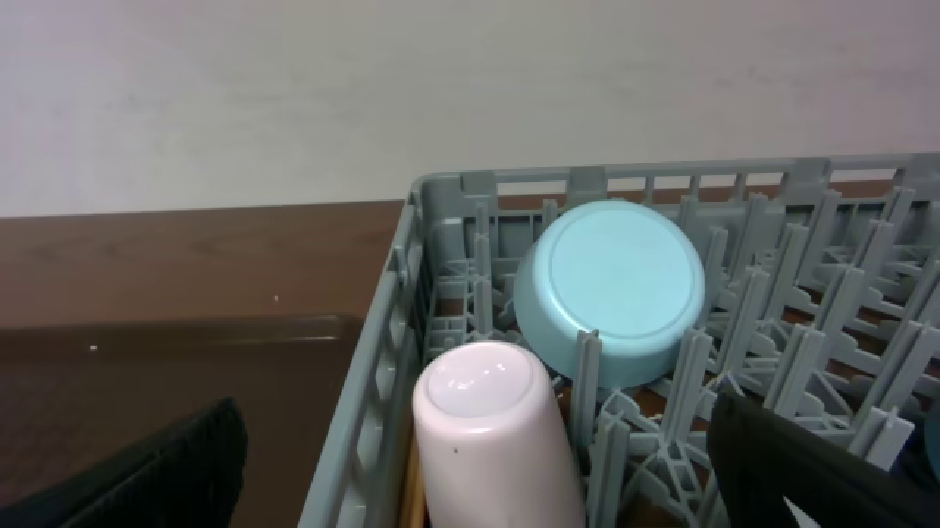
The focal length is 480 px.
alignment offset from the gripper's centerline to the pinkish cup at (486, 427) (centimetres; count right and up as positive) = [+0.7, -5.5]
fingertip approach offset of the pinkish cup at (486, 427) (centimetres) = 6.0
